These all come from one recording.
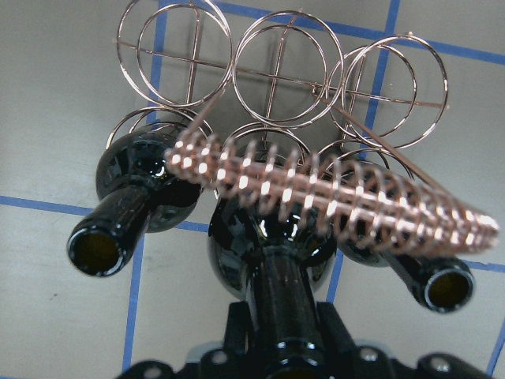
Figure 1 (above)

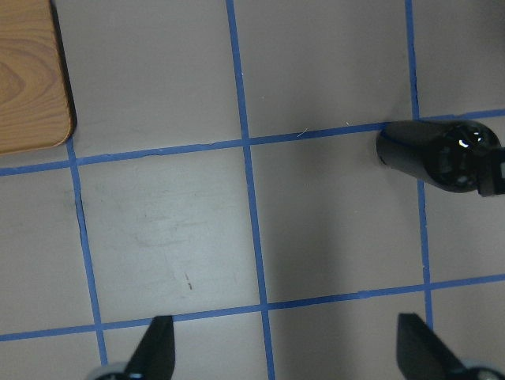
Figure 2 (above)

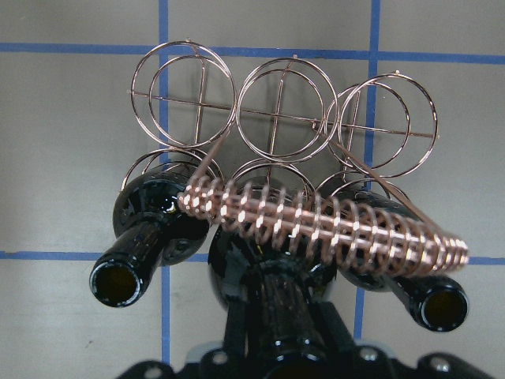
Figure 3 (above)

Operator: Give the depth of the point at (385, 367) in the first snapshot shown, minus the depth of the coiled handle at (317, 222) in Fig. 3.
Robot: -2.4 inches
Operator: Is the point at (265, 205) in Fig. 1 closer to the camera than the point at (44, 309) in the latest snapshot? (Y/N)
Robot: Y
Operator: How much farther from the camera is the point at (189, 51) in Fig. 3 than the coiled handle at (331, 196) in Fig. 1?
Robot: 9.7 inches
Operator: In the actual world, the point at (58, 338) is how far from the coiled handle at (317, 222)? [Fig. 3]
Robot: 16.7 inches
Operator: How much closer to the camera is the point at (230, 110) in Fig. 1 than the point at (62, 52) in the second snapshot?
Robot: 3.8 inches
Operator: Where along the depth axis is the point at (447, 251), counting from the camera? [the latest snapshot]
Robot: 6.9 inches
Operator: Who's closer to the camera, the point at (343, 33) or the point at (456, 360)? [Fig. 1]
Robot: The point at (456, 360)
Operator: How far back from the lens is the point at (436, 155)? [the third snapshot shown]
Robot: 16.8 inches
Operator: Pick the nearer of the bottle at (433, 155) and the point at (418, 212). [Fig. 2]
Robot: The bottle at (433, 155)
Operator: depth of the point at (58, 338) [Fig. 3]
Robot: 17.6 inches
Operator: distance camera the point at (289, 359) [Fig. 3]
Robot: 4.3 inches
